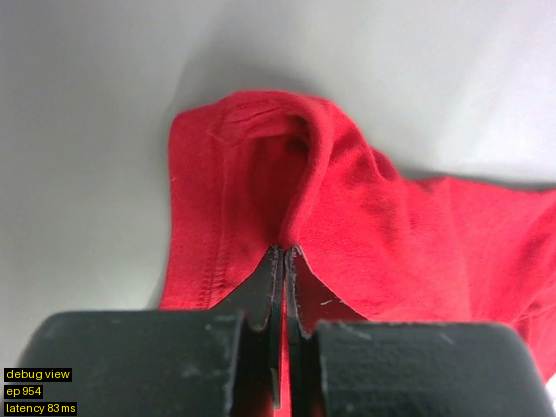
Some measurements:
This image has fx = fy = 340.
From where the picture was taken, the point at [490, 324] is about 34 millimetres away.
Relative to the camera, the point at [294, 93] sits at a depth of 132 millimetres.
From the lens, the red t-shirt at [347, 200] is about 158 millimetres away.
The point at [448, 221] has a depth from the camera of 198 millimetres.
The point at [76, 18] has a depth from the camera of 94 millimetres.
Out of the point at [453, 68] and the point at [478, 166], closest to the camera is the point at [453, 68].
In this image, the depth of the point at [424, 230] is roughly 187 millimetres.
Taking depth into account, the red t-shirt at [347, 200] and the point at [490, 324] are 126 millimetres apart.
